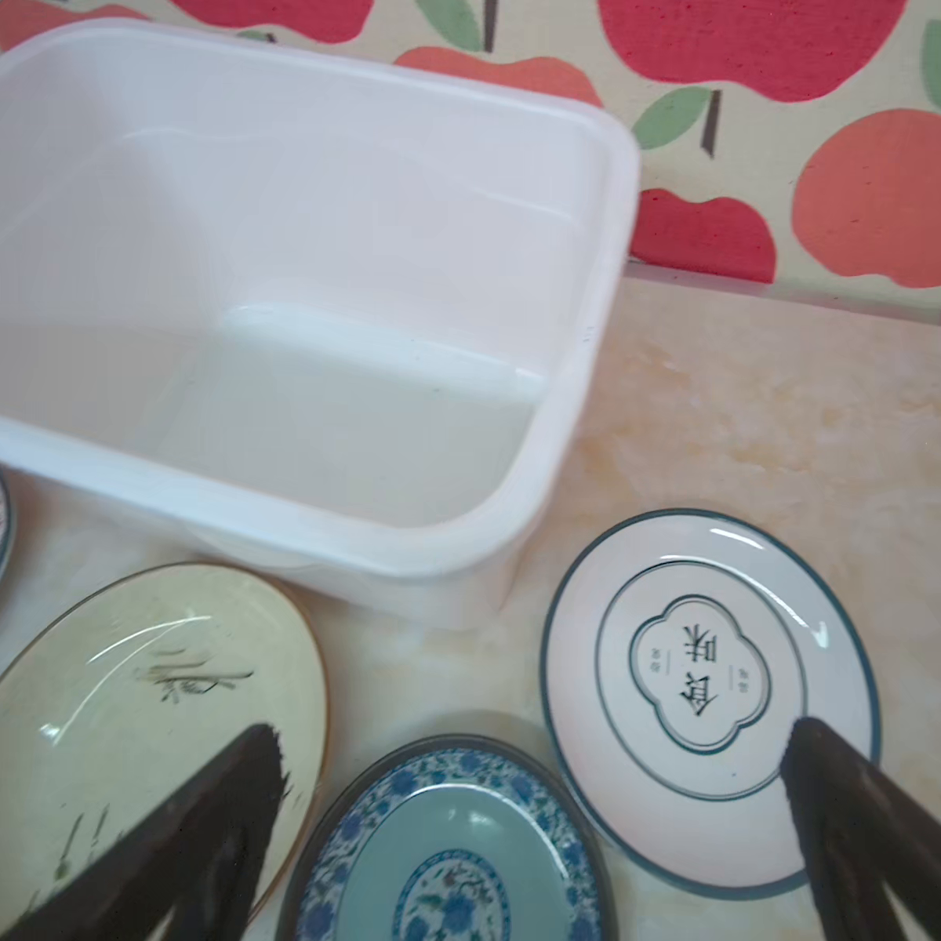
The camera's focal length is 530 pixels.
- If this photo were flipped top-to-bottom, on which side of centre would the thin-rimmed white plate at x=704, y=644 be: right or left?
- right
- Scanning sideways across the image, starting from which edge, right or left, would the thin-rimmed white plate at x=704, y=644 turn up sooner?
- right
